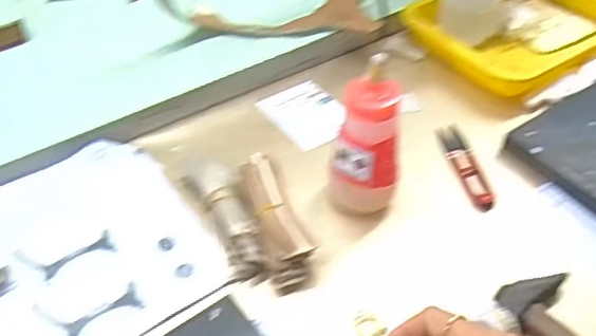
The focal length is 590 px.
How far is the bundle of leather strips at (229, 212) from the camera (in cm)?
54.9
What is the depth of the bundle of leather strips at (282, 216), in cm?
53.6
